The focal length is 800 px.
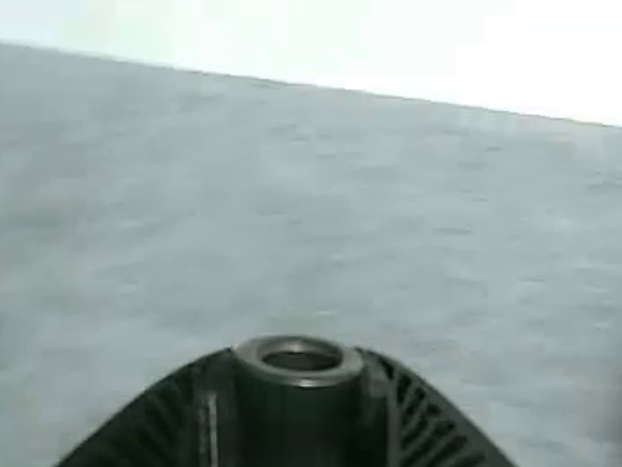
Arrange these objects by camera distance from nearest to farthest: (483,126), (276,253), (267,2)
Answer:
(276,253) < (483,126) < (267,2)

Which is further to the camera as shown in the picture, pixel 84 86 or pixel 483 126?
pixel 84 86

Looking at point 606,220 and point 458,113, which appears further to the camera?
point 458,113

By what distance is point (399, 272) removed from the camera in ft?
1.117

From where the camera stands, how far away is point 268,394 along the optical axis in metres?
0.111

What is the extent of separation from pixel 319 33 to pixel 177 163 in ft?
0.424

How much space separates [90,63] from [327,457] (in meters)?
0.475

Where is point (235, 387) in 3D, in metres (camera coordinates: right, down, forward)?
(-0.011, 0.022, 0.116)

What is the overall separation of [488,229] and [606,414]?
0.113 metres

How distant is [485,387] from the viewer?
28.4 centimetres

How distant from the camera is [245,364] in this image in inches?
4.49

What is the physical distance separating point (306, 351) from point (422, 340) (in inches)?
7.38

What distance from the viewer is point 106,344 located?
311 mm

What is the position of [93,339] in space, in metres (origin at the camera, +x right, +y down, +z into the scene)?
(-0.084, 0.041, 0.314)

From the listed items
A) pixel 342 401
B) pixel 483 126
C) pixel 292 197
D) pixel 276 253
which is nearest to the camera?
pixel 342 401

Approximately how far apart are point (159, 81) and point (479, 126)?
20.6 cm

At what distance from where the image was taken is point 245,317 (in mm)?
321

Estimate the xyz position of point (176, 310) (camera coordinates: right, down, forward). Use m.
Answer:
(-0.054, 0.031, 0.326)

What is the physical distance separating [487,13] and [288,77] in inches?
5.31

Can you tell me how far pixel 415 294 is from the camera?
0.328m

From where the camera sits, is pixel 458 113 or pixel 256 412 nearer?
pixel 256 412

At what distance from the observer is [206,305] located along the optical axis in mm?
329

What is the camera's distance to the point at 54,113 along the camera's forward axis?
48.1cm
